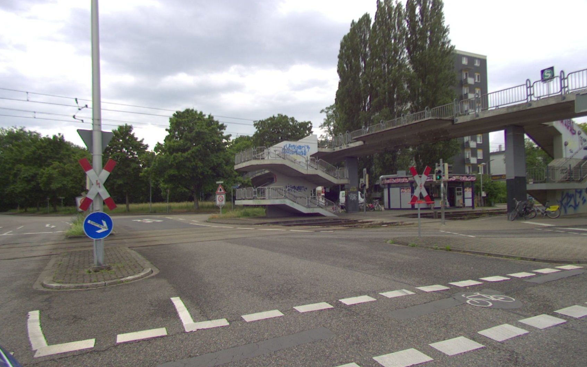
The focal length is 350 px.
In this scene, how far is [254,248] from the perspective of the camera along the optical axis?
1061 centimetres

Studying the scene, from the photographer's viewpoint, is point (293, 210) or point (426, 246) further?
point (293, 210)

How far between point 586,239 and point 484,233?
3129 mm

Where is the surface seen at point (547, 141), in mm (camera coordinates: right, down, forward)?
(16781, -2681, 23524)

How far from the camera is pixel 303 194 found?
2925 centimetres

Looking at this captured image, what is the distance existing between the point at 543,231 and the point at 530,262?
795 centimetres

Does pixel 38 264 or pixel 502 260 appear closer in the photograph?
pixel 502 260

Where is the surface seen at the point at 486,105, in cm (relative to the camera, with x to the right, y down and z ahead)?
(1052, -414, 1940)

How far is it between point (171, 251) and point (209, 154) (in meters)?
34.5

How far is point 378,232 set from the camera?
1564 cm

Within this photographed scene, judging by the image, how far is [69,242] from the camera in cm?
1458

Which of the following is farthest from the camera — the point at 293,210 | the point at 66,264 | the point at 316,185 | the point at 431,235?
the point at 316,185

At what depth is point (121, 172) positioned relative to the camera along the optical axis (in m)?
46.4

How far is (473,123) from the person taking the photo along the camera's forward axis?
20.8 m

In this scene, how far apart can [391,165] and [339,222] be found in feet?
118

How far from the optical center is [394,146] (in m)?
27.0

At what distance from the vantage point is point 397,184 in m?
34.3

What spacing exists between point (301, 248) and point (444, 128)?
629 inches

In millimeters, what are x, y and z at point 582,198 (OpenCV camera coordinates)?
(18745, 954, 23041)

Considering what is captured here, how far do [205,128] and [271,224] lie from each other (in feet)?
82.7

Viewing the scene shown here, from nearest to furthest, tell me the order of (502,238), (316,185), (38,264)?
(38,264) < (502,238) < (316,185)

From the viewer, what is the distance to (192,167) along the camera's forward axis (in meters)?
42.3

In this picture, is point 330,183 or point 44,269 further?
point 330,183
